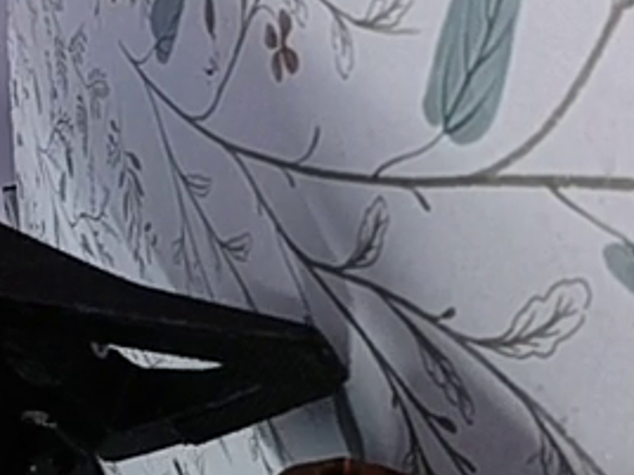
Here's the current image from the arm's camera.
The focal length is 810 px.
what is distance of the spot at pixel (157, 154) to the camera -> ~206 mm.
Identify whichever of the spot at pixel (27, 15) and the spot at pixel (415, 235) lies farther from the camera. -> The spot at pixel (27, 15).
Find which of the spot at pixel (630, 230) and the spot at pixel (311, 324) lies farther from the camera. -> The spot at pixel (311, 324).
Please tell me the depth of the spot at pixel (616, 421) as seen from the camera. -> ~79 mm.
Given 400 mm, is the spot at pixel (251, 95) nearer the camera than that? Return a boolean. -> True
